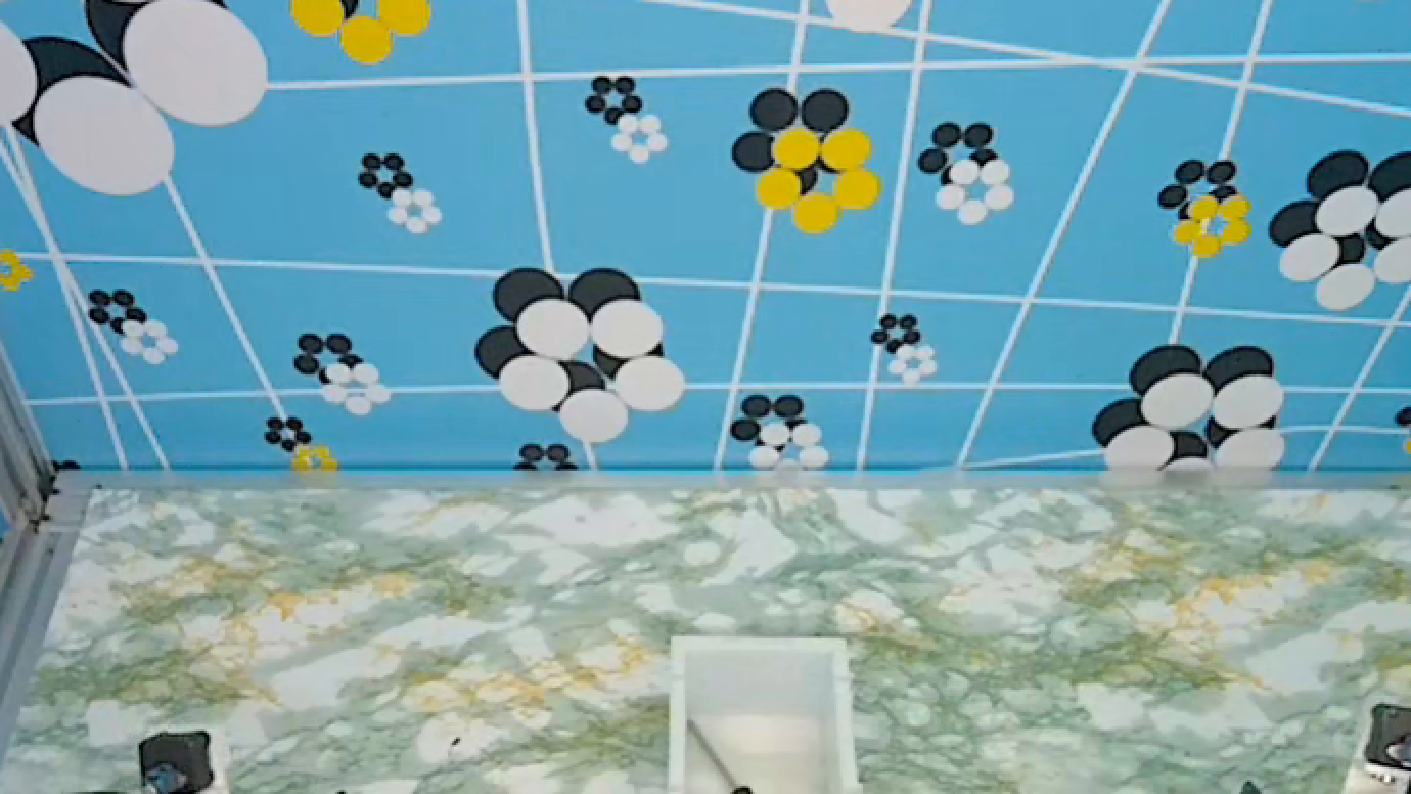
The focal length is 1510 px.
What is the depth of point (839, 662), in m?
1.01
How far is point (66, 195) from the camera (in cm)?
106.6
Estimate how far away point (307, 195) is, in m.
1.07
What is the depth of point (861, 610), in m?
1.14
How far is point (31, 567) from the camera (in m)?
1.20
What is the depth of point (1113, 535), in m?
1.19
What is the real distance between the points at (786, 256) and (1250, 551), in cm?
43.3
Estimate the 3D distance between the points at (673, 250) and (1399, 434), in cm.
61.8
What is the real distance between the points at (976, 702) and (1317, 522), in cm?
33.7
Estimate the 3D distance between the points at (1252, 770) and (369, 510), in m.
0.69
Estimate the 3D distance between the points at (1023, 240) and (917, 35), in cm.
18.3
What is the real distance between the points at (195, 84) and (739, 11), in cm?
36.4
